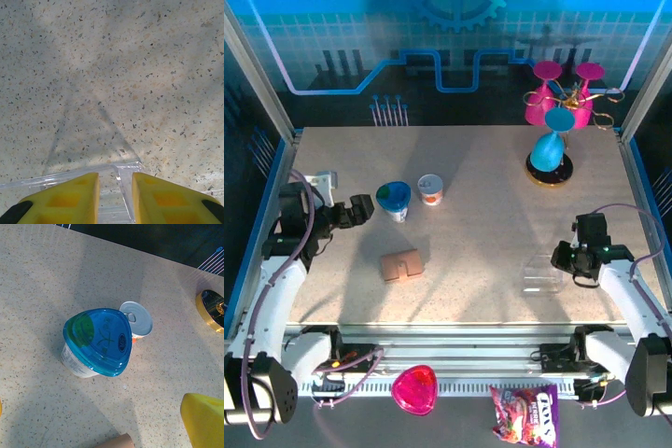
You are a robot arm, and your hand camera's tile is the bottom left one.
- left or right from the jaws to the small can located at (x=136, y=317): right
- the blue-lidded tub located at (x=97, y=343) left-right offset relative to the gripper: right by 0.9 cm
- the small can located at (x=136, y=317) forward offset from the jaw tips along the approach axis: 25.6 cm
- fingers to the blue-lidded tub located at (x=97, y=343) forward along the tool axis: 13.5 cm
